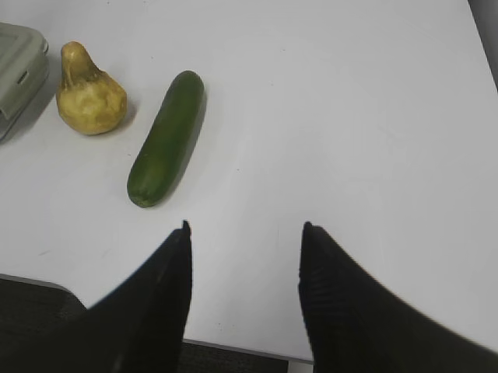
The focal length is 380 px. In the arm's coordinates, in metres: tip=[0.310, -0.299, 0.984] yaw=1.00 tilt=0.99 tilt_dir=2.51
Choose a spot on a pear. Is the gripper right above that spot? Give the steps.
Pear: pixel (89, 96)
Where the gripper would land: (218, 349)
Offset right in the image ≈ -0.129 m
Offset up in the image ≈ 0.216 m
Image right, in the arm's axes = (cos(yaw), sin(yaw)) = (cos(1.00), sin(1.00)) = (0.540, 0.841)
Image up, in the arm's axes = (-sin(yaw), cos(yaw)) = (-0.841, 0.540)
Move = offset right × image right + offset up × image up = -0.129 × (0.540, 0.841) + 0.216 × (-0.841, 0.540) = (-0.251, 0.008) m
Goal = tip + move = (0.310, -0.299) + (-0.251, 0.008) = (0.059, -0.291) m
Length of the move = √((-0.251)² + 0.008²) = 0.251 m
Lined up (within 0.02 m)? 0.251 ≥ 0.02, so no
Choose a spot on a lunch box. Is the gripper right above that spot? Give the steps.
Lunch box: pixel (17, 65)
Where the gripper would land: (218, 349)
Offset right in the image ≈ -0.205 m
Offset up in the image ≈ 0.250 m
Image right, in the arm's axes = (cos(yaw), sin(yaw)) = (cos(1.00), sin(1.00)) = (0.540, 0.841)
Image up, in the arm's axes = (-sin(yaw), cos(yaw)) = (-0.841, 0.540)
Move = offset right × image right + offset up × image up = -0.205 × (0.540, 0.841) + 0.250 × (-0.841, 0.540) = (-0.321, -0.037) m
Goal = tip + move = (0.310, -0.299) + (-0.321, -0.037) = (-0.011, -0.336) m
Length of the move = √((-0.321)² + (-0.037)²) = 0.323 m
Lined up (within 0.02 m)? 0.323 ≥ 0.02, so no
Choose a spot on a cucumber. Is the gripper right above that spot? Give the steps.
Cucumber: pixel (165, 139)
Where the gripper would land: (218, 349)
Offset right in the image ≈ -0.057 m
Offset up in the image ≈ 0.179 m
Image right, in the arm's axes = (cos(yaw), sin(yaw)) = (cos(1.00), sin(1.00)) = (0.540, 0.841)
Image up, in the arm's axes = (-sin(yaw), cos(yaw)) = (-0.841, 0.540)
Move = offset right × image right + offset up × image up = -0.057 × (0.540, 0.841) + 0.179 × (-0.841, 0.540) = (-0.181, 0.049) m
Goal = tip + move = (0.310, -0.299) + (-0.181, 0.049) = (0.129, -0.250) m
Length of the move = √((-0.181)² + 0.049²) = 0.188 m
Lined up (within 0.02 m)? 0.188 ≥ 0.02, so no
